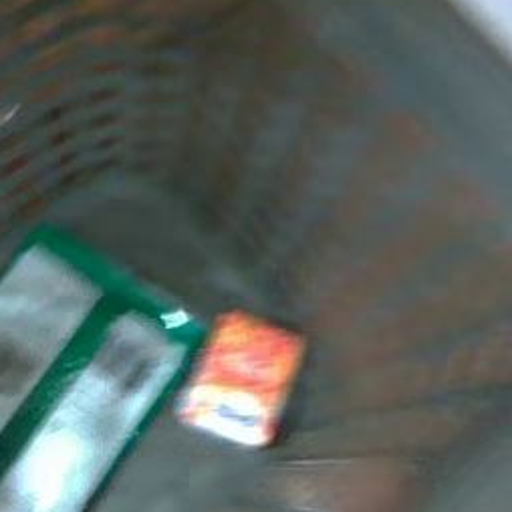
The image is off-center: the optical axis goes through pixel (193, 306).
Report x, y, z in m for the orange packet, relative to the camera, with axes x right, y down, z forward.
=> (0.033, 0.042, 0.418)
